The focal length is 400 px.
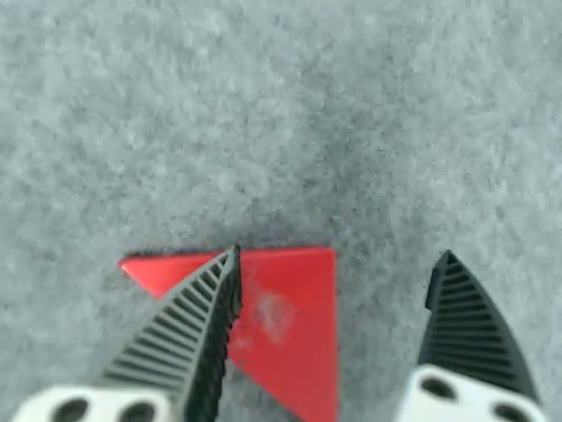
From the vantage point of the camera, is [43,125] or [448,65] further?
[448,65]

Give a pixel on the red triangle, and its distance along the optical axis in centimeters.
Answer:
[290,317], 12.9 centimeters

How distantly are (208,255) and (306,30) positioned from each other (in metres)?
0.082

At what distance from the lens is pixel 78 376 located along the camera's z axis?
11.3cm

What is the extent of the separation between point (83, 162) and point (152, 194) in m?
0.020

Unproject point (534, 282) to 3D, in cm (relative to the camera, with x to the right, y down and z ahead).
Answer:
(11.1, 3.0, 17.4)

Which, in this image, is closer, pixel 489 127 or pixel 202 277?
pixel 202 277

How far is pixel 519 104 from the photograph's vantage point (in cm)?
16.8

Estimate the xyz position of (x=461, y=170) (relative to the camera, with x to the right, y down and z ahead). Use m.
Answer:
(0.072, -0.017, 0.157)

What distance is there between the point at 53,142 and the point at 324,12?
0.096m

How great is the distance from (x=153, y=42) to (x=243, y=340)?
3.70 inches

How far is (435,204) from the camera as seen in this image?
15.3 centimetres

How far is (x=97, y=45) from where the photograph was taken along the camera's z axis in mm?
113

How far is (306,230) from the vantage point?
13.4cm

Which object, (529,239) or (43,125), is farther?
(529,239)

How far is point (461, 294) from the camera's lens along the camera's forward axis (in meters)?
0.100

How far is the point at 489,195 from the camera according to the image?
0.163m

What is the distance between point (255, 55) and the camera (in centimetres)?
12.8
